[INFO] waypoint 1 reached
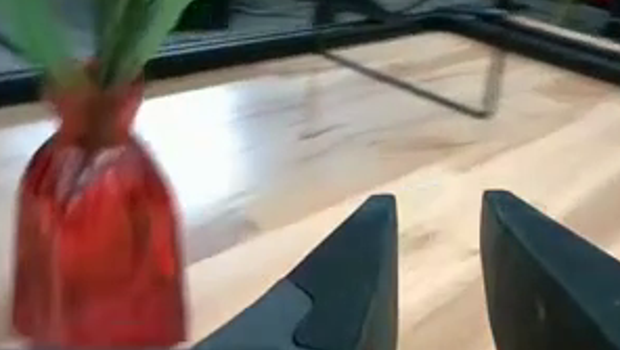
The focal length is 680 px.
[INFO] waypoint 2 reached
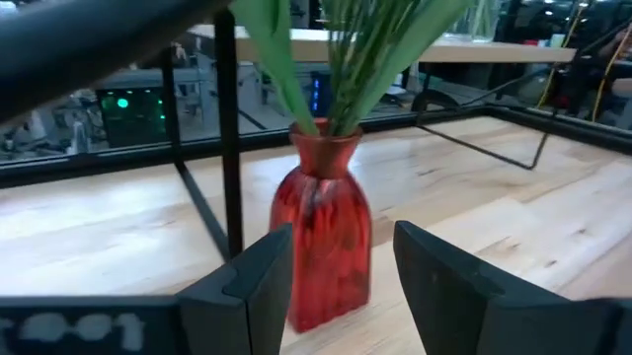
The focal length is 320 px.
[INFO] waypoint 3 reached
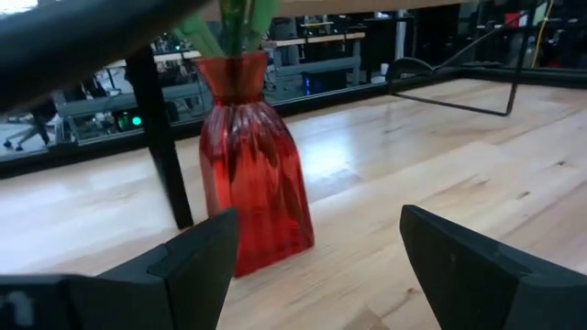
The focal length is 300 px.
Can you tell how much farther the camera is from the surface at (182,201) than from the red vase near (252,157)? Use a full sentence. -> Depth-wise, the surface at (182,201) exceeds the red vase near (252,157) by 0.052 m.
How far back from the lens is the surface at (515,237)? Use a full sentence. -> The surface at (515,237) has a depth from the camera of 0.171 m.
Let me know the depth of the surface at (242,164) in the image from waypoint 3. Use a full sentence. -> Along the camera's viewing axis, the surface at (242,164) in the image from waypoint 3 is 0.142 m out.
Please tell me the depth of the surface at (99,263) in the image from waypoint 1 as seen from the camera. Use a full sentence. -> The distance between the lens and the surface at (99,263) in the image from waypoint 1 is 0.250 m.
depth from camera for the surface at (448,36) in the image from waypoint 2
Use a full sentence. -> The range from the camera to the surface at (448,36) in the image from waypoint 2 is 0.362 m.
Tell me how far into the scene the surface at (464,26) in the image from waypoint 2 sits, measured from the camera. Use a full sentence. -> The range from the camera to the surface at (464,26) in the image from waypoint 2 is 0.354 m.
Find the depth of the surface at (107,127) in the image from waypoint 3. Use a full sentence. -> The estimated depth of the surface at (107,127) in the image from waypoint 3 from the camera is 2.581 m.
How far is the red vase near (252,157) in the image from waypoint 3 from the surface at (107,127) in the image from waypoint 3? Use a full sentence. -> In the real scene, the red vase near (252,157) in the image from waypoint 3 and the surface at (107,127) in the image from waypoint 3 are separated by 2.948 m, point to point.
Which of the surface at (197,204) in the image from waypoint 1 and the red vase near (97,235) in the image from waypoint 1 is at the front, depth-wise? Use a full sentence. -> Looking at the surface at (197,204) in the image from waypoint 1 and the red vase near (97,235) in the image from waypoint 1, the camera sits closer to the red vase near (97,235) in the image from waypoint 1.
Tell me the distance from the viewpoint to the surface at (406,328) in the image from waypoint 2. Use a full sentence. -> The camera is separated from the surface at (406,328) in the image from waypoint 2 by 0.186 m.
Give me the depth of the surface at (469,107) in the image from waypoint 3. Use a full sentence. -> The range from the camera to the surface at (469,107) in the image from waypoint 3 is 0.417 m.
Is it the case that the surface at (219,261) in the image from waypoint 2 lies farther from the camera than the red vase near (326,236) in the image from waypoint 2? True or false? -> true
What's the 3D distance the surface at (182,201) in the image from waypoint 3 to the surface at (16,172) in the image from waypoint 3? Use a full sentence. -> The straight-line distance between the surface at (182,201) in the image from waypoint 3 and the surface at (16,172) in the image from waypoint 3 is 0.244 m.
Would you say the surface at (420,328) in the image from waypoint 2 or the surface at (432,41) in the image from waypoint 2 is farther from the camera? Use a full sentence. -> Looking at the surface at (420,328) in the image from waypoint 2 and the surface at (432,41) in the image from waypoint 2, the one further back is the surface at (432,41) in the image from waypoint 2.
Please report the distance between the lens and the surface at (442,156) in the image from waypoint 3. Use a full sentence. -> The camera sees the surface at (442,156) in the image from waypoint 3 at a depth of 0.280 m.
